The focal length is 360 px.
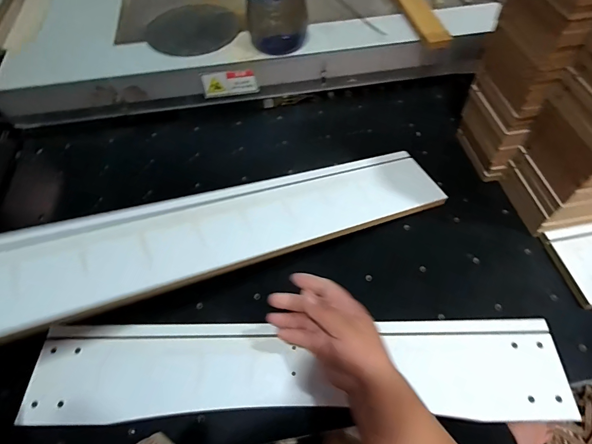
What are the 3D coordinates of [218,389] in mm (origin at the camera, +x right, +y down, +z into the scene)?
(-96, 210, 441)

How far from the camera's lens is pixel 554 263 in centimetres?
51.8

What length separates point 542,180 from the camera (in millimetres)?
517

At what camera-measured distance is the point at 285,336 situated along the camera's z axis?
402 mm

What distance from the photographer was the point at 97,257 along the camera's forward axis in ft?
1.35

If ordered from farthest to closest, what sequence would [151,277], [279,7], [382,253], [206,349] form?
[279,7] > [382,253] > [206,349] > [151,277]

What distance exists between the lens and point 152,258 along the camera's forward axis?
0.43m

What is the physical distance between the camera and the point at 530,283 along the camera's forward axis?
50.7 cm

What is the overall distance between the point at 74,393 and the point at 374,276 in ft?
1.40

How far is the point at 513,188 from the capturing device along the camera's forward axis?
0.59 meters

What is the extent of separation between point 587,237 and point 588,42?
281 millimetres

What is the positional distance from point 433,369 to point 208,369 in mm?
291

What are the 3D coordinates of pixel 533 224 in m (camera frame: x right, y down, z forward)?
(0.366, 0.005, 0.546)

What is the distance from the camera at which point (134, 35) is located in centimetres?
76.4

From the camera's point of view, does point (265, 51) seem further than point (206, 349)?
Yes

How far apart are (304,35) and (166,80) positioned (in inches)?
10.34

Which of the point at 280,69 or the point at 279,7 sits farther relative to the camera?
the point at 280,69

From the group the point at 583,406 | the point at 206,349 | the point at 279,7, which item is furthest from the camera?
the point at 583,406

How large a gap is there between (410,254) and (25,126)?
0.78 metres

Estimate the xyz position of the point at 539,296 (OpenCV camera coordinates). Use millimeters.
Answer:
(347, 106, 497)

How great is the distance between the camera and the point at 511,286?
507 millimetres

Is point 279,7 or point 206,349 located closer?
point 206,349

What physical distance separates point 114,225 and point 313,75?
45.5 centimetres
